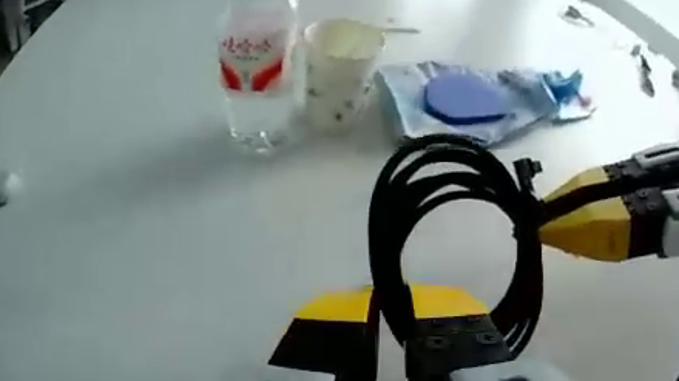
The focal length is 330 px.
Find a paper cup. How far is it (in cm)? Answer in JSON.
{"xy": [341, 74], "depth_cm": 24.0}
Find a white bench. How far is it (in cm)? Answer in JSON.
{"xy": [118, 230], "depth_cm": 17.4}
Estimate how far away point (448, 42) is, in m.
0.49
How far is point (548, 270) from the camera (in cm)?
22.3
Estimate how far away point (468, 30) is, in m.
0.55
